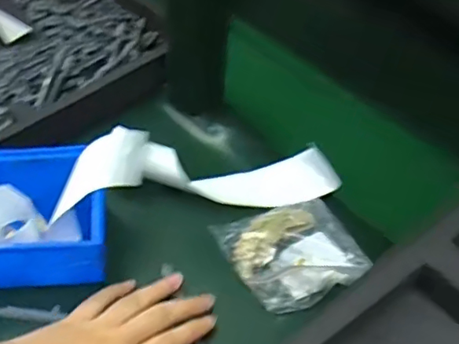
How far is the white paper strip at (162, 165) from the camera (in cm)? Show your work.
Edge pixels: (58, 201), (340, 179)
True span ≈ 26.0 cm
Span in the image = sqrt((340 - 58)^2 + (201 - 179)^2) = 283 px
Focal length ≈ 560 px
Depth = focal length * true span / span in the image = 560 * 26.0 / 283 = 51.4 cm
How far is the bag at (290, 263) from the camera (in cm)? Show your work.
Edge pixels: (251, 216), (312, 306)
True span ≈ 9.5 cm
Span in the image = sqrt((312 - 251)^2 + (306 - 216)^2) = 109 px
Depth = focal length * true span / span in the image = 560 * 9.5 / 109 = 48.8 cm
